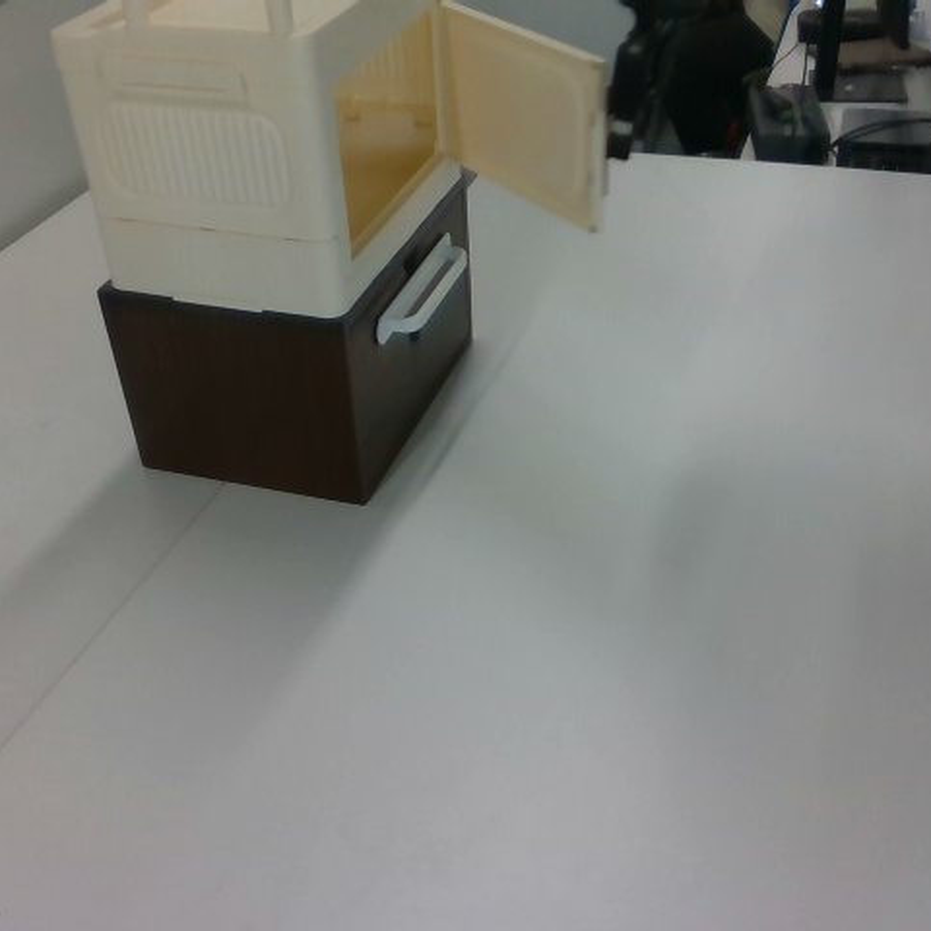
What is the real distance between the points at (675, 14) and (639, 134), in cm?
14.0
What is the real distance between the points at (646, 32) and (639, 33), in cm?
0.7
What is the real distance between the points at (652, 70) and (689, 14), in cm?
5.3
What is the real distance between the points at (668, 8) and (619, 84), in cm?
7.0
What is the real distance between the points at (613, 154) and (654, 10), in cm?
12.5
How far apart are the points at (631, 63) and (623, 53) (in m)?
0.010
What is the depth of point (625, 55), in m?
0.966
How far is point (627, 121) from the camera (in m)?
1.018
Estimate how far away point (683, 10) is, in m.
0.970
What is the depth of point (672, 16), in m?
0.970
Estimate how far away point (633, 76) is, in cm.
97.4
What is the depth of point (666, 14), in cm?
96.9
